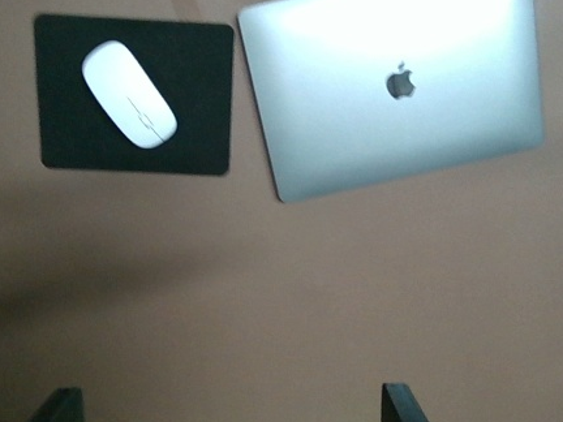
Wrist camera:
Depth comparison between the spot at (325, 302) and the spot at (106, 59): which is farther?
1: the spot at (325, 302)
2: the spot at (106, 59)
1
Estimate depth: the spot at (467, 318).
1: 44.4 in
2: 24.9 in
2
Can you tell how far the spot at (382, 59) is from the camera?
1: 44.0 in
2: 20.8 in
2
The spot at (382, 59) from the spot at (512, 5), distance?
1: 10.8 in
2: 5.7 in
2
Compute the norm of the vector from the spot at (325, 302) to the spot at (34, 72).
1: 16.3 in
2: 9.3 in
1
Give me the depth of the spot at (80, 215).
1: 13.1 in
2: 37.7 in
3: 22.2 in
3
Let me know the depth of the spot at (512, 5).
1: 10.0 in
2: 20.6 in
2
